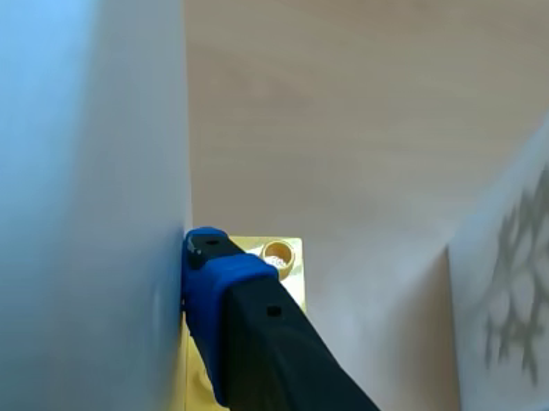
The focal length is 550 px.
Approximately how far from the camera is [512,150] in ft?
1.018

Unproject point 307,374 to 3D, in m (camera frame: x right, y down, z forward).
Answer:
(0.004, 0.023, 0.073)

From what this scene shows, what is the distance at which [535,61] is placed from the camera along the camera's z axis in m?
0.351

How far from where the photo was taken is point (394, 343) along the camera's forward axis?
24.3 centimetres

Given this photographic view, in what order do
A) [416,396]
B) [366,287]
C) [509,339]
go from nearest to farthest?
1. [509,339]
2. [416,396]
3. [366,287]

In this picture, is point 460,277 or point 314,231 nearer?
point 460,277

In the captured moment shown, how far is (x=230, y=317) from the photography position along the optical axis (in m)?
0.098

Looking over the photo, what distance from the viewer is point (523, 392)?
0.596 ft

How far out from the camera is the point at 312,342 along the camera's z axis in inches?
3.19

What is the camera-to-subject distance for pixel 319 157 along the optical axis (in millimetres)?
298

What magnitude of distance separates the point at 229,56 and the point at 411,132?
0.386 feet

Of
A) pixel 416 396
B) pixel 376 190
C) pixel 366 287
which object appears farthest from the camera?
pixel 376 190

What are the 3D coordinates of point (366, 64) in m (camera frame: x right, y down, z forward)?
(0.055, -0.085, 0.340)

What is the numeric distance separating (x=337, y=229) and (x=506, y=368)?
0.343 ft

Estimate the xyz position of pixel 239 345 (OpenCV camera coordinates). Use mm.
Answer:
(-6, 24, 92)

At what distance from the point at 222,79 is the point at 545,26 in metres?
0.213

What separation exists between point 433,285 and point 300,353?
19.6 cm

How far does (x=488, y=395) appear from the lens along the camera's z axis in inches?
8.06

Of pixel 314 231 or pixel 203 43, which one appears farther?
pixel 203 43

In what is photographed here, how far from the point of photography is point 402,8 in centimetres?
37.1

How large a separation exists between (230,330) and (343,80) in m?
0.255

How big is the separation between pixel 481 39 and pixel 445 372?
0.222 meters

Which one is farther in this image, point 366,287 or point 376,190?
point 376,190
